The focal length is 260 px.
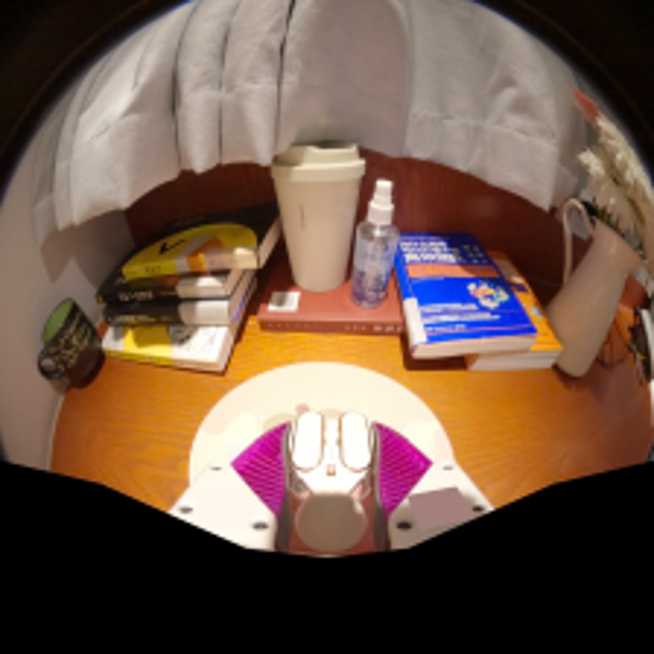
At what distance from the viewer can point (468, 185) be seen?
28.9 cm

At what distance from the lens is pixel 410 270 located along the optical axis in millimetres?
291

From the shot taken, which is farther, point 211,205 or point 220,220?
point 211,205

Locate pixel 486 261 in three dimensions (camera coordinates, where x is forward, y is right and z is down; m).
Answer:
(0.292, 0.216, -0.089)

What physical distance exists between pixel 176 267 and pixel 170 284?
0.02 metres

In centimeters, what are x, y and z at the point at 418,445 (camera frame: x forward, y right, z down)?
(19.4, 7.9, 10.3)

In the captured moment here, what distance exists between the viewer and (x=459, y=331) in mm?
220

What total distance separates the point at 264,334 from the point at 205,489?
22.2cm

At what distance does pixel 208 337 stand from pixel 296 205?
0.518 feet

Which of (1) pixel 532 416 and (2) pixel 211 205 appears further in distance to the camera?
(2) pixel 211 205

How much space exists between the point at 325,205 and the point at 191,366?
0.21 meters

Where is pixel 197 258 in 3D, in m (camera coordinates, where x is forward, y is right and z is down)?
(0.237, -0.137, -0.071)

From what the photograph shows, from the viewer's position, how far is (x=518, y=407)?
0.695ft

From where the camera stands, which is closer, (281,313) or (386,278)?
(386,278)

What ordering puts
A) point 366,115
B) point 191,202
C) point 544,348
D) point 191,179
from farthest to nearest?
point 191,202
point 191,179
point 544,348
point 366,115

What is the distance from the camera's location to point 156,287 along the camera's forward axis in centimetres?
24.1

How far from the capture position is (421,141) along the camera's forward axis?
0.24 m

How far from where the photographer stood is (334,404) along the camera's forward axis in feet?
0.73

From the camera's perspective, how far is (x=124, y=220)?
331mm

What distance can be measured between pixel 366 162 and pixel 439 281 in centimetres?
18.1

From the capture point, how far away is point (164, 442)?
191 millimetres

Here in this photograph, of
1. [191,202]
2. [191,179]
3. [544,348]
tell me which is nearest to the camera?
[544,348]

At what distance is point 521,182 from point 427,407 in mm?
232
